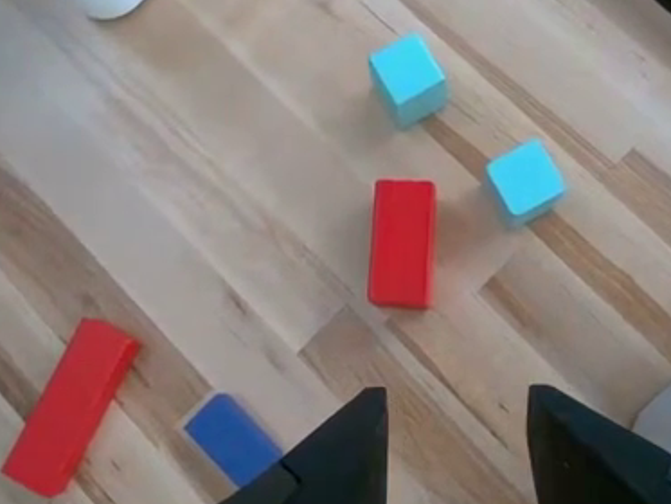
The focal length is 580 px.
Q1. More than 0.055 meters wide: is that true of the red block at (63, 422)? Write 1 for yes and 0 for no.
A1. 0

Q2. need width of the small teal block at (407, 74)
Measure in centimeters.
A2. 3 centimeters

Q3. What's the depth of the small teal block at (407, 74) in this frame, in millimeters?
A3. 292 millimeters

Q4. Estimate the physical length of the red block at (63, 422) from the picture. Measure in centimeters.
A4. 9 centimeters

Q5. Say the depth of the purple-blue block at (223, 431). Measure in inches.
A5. 12 inches

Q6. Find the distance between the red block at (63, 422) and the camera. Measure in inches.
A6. 12 inches

